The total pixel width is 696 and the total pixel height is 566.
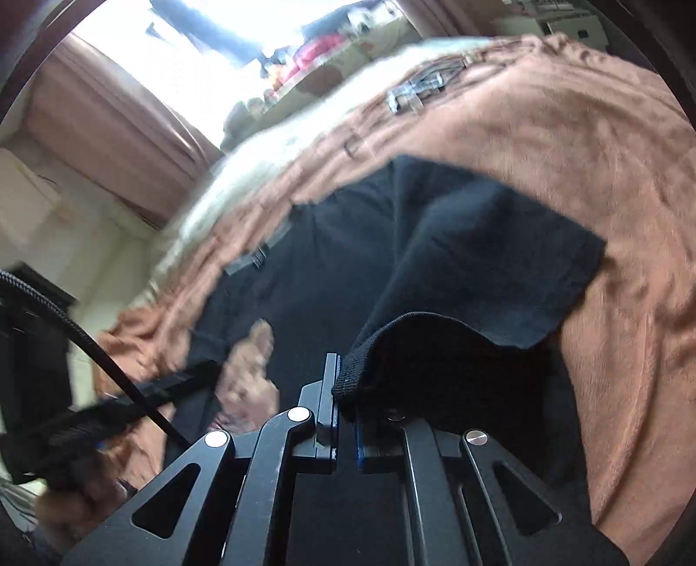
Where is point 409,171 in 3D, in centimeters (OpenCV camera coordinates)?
(6.0, -11.9, 24.8)

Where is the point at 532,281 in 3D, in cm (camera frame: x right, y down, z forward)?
(10.5, -0.7, 13.4)

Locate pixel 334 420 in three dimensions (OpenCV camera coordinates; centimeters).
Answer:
(-0.4, 4.0, 8.2)

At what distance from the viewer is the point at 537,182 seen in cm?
15.2

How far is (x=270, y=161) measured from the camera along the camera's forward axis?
0.796m

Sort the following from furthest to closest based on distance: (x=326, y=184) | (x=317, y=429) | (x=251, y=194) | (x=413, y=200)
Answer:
(x=251, y=194) → (x=326, y=184) → (x=413, y=200) → (x=317, y=429)

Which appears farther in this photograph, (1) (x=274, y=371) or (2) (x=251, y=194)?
(2) (x=251, y=194)

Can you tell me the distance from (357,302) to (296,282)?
0.340 ft

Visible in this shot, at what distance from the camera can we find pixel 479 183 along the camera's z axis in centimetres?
19.0

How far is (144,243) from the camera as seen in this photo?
4.249ft

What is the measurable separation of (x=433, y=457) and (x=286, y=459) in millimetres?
38

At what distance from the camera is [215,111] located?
108.9cm

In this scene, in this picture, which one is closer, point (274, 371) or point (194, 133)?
point (274, 371)

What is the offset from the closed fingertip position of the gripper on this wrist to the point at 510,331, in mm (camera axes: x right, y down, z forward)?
(86, -17, 1)

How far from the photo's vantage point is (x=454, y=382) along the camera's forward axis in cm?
12.7

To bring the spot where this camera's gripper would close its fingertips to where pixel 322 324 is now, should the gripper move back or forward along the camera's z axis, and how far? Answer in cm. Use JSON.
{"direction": "forward", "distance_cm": 11.4}

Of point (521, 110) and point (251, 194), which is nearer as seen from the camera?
point (521, 110)

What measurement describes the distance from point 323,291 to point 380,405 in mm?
183

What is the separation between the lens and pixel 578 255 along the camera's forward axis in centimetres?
11.6

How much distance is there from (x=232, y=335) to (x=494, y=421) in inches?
12.86

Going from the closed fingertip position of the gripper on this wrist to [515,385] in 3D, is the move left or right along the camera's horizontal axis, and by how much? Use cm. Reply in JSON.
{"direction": "right", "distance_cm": 8.2}

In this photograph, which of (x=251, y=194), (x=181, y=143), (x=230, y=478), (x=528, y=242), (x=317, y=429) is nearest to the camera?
(x=230, y=478)

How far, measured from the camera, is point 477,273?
16.0 cm

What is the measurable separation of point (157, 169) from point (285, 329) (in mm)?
1350

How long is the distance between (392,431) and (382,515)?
0.284ft

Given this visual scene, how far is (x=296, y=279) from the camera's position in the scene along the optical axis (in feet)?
1.013

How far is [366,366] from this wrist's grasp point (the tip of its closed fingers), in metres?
0.042
